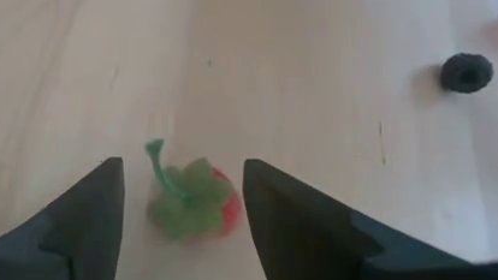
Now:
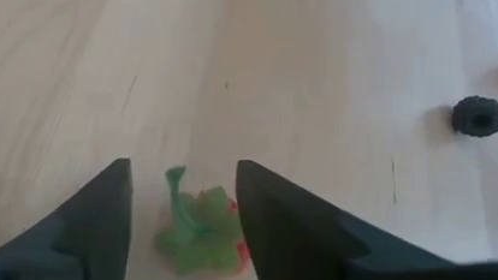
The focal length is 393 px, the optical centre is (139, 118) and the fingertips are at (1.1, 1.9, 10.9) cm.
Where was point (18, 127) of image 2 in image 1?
[13, 118]
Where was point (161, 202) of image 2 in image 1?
[150, 179]
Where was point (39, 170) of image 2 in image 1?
[36, 155]
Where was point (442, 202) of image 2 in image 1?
[432, 158]
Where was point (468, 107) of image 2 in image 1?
[455, 64]
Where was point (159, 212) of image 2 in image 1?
[149, 189]
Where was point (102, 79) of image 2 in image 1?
[88, 68]
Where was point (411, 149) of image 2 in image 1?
[400, 110]
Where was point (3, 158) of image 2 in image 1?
[1, 147]
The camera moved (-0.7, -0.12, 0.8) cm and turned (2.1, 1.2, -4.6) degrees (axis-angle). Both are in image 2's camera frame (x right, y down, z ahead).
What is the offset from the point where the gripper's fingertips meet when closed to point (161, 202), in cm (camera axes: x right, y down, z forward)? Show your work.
Match in image 1: (150, 179)
Lens distortion: small
Corrected for the turn = (150, 179) rotated by (-2.1, -1.2, 4.6) degrees = (136, 194)
Shift in x = 136 - 161 = -25 px
Pixels from centre = 136 - 139 = -3 px
Depth = (focal length × move right - pixels from centre × move ahead) / shift = (393 × (-0.7) - (-3) × 0.8) / (-25) = (-275.1 - (-2.4)) / (-25) = -272.7 / (-25) = 10.9 cm
Right of the camera = (x - centre x) × depth / focal length = (161 - 139) × 10.9 / 393 = 0.6 cm
Down from the camera = (y - centre y) × depth / focal length = (202 - 118) × 10.9 / 393 = 2.3 cm
Offset = (right, down, depth) - fingertips = (0.6, 2.3, 10.9) - (1.1, 1.9, 10.9) = (-0.5, 0.4, 0.0) cm
If I closed now, would that point be between the fingertips? yes
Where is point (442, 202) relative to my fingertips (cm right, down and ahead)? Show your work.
Match in image 1: (432, 158)
Lens distortion: small
Corrected for the turn = (432, 158) rotated by (-2.1, -1.2, 4.6) degrees = (416, 195)
Shift in x = 416 - 442 = -26 px
Pixels from centre = 416 - 139 = 277 px
Depth = (focal length × move right - pixels from centre × move ahead) / shift = (393 × (-0.7) - 277 × 0.8) / (-26) = (-275.1 - 221.6) / (-26) = -496.7 / (-26) = 19.1 cm
Right of the camera ≈ 14.9 cm
Down from the camera ≈ 4.2 cm
Offset = (right, down, depth) - fingertips = (14.9, 4.2, 19.1) - (1.1, 1.9, 10.9) = (13.8, 2.3, 8.2) cm
If I closed now, would that point be between the fingertips? no
